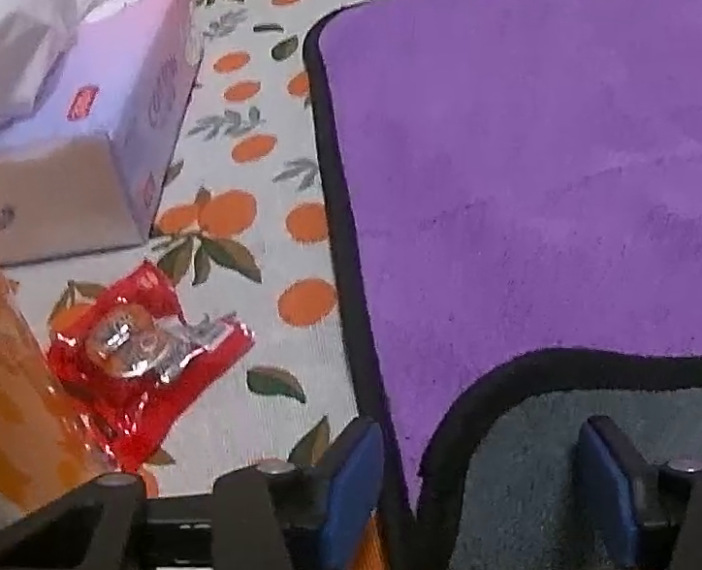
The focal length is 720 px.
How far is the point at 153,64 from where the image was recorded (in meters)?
0.295

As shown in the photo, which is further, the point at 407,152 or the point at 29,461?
the point at 407,152

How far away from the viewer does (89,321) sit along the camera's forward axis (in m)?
0.245

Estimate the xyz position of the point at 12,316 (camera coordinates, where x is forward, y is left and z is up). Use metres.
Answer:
(0.170, 0.087, -0.008)

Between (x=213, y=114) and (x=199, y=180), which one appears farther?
(x=213, y=114)

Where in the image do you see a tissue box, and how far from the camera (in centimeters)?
(92, 120), 25.0 centimeters

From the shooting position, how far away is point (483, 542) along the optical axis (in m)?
0.153

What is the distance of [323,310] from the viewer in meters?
0.245

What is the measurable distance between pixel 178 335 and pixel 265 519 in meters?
0.156

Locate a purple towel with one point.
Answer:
(625, 159)

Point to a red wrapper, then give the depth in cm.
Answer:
(150, 353), 23.0 cm

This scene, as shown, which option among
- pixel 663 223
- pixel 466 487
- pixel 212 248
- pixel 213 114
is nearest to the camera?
pixel 466 487

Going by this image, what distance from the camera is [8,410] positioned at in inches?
6.47

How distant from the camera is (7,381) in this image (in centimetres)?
16.4

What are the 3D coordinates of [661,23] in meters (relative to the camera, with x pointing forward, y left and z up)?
(0.336, -0.159, 0.138)

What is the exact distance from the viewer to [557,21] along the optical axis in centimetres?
34.8

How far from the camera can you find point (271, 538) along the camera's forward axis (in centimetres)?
8.4

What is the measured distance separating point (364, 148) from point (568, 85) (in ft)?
0.322

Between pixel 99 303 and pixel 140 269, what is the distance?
20mm

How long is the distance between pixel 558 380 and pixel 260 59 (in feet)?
0.894
